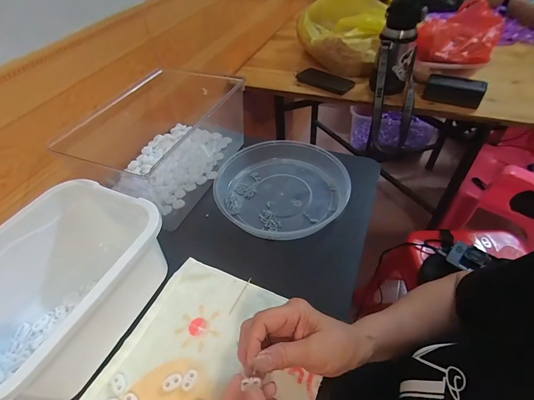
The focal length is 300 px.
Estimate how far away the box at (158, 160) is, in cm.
58.1
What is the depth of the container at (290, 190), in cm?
54.5
